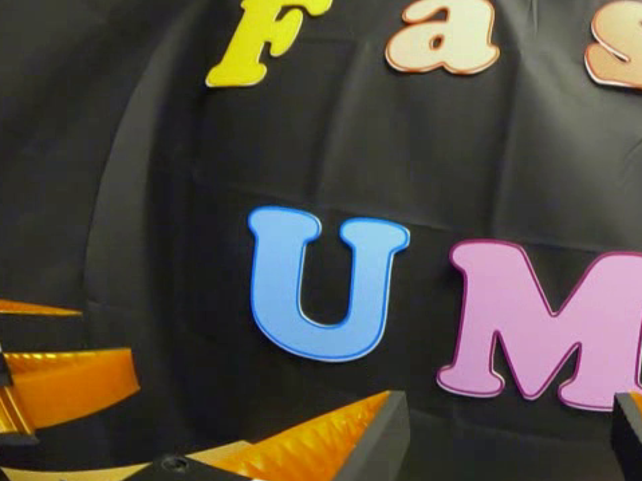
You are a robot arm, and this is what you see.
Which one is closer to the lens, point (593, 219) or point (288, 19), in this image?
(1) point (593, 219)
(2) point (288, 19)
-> 1
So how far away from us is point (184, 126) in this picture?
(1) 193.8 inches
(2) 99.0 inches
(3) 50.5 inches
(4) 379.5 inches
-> 3
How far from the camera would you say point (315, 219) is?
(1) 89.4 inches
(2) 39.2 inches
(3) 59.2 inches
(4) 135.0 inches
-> 2
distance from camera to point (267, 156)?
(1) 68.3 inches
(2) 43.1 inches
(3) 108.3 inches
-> 2
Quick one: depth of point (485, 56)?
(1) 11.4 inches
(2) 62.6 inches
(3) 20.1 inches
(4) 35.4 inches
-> 4
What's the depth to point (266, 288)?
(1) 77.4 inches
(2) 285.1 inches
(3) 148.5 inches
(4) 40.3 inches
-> 4
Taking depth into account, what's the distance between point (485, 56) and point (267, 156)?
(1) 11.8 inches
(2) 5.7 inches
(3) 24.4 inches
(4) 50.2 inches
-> 3
